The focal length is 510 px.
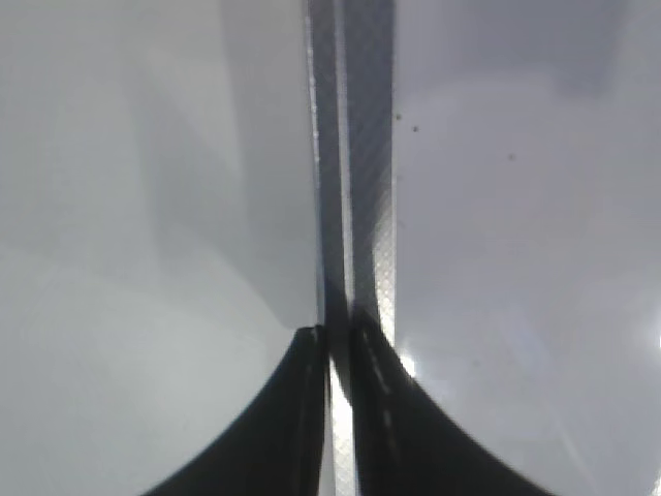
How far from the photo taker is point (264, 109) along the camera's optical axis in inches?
4.37

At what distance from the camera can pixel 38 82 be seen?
110mm

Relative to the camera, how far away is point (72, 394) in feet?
0.472

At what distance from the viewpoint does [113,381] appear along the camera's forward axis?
5.58 inches

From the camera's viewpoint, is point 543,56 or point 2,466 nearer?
point 543,56

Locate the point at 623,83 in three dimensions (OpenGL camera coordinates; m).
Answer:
(0.059, 0.031, -0.105)

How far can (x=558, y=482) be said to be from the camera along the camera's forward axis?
0.144 m

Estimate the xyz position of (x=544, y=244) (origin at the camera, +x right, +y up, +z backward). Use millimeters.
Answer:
(50, -3, -122)

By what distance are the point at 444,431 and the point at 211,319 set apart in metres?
0.075

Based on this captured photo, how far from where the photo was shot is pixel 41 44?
107 mm

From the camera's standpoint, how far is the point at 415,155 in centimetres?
11.4

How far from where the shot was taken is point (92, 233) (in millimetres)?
125

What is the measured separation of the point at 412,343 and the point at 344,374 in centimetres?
2.0

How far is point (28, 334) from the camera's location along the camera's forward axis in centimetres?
13.7

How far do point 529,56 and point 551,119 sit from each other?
0.56 inches

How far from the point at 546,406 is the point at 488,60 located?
90 mm

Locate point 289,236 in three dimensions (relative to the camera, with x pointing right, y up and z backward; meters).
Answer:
(-0.011, -0.001, -0.124)

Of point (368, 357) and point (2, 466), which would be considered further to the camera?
point (2, 466)

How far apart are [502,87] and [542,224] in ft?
0.113

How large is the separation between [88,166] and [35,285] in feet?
0.123
